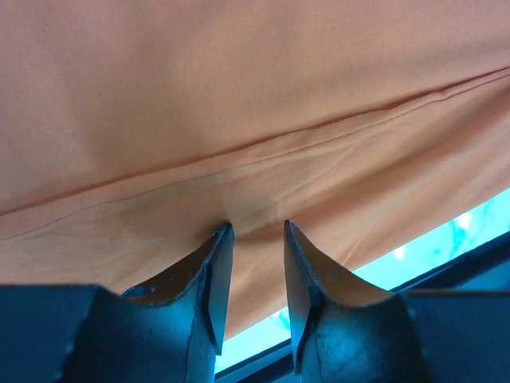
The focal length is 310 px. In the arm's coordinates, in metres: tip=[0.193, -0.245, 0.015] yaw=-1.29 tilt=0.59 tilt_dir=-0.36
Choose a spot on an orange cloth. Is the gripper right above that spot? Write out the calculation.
Orange cloth: pixel (162, 121)
Where the gripper would land: (249, 223)
Offset right in the picture ~ -0.037 m
Offset up in the picture ~ 0.053 m
Picture right, in the arm's axes = (cos(yaw), sin(yaw)) = (cos(-1.29), sin(-1.29)) = (0.277, -0.961)
Picture up, in the arm's axes = (-sin(yaw), cos(yaw)) = (0.961, 0.277)
Move = offset right * picture right + offset up * picture up = -0.037 * (0.277, -0.961) + 0.053 * (0.961, 0.277) = (0.041, 0.050) m
New position = tip + move = (0.193, -0.245) + (0.041, 0.050) = (0.234, -0.195) m
Length of the move = sqrt(0.041**2 + 0.050**2) = 0.065 m
Lined up (within 0.02 m)? 0.065 >= 0.02, so no
